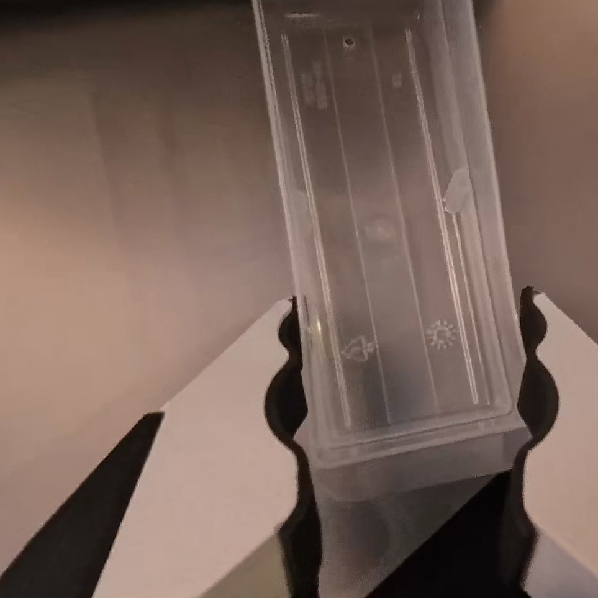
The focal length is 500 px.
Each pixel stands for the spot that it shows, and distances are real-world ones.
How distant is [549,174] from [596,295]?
0.045 m

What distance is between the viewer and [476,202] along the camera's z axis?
0.515 feet

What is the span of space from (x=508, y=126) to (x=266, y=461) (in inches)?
5.73

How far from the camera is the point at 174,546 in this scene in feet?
0.230

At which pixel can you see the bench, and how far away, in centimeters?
(43, 204), 19.5 centimeters

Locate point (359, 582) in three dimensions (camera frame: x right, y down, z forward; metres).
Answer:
(0.021, 0.093, 0.154)

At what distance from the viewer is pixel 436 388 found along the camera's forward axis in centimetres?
15.9

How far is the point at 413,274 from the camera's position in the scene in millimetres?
167

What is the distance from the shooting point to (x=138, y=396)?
178mm

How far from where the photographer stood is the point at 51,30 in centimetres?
20.5

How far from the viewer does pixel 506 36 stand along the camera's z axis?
0.174m

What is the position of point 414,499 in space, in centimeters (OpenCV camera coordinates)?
(3.9, 6.7, 15.5)

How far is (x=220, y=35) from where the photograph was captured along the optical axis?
0.193m
